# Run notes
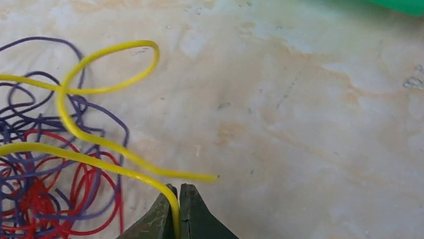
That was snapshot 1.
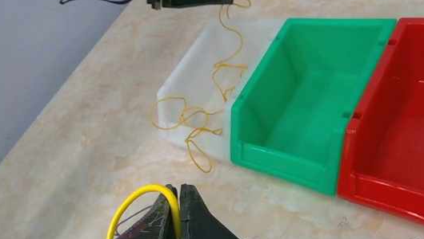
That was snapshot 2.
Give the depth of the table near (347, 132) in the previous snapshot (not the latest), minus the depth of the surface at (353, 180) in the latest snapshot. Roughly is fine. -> -0.14 m
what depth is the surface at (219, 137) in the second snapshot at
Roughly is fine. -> 0.40 m
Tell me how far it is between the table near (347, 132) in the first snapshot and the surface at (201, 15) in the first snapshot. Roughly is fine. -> 0.10 m
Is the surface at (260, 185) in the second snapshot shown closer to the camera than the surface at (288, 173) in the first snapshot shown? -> no
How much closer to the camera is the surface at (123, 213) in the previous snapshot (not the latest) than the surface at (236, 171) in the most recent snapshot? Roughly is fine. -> 0.24 m
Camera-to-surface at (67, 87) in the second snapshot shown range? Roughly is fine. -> 0.74 m
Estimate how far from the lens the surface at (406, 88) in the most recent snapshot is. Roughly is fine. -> 0.38 m
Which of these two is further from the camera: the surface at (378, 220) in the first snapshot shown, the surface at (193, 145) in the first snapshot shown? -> the surface at (193, 145) in the first snapshot shown
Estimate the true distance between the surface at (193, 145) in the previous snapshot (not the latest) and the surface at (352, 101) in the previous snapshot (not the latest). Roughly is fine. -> 0.08 m
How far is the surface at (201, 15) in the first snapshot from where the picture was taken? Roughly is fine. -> 0.20 m
